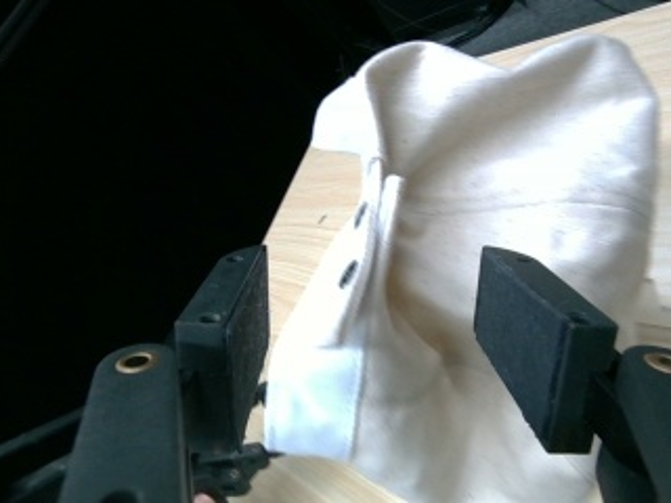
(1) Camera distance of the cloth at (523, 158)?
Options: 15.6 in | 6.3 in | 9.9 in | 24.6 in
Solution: 6.3 in
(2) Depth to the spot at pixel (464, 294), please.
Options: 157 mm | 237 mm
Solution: 157 mm
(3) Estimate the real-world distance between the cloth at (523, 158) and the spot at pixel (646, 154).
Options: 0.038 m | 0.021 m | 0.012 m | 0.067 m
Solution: 0.038 m
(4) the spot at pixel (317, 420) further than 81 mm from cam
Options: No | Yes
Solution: Yes
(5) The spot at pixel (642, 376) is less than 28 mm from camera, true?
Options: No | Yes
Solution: No
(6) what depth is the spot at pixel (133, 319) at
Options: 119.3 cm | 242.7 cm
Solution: 119.3 cm
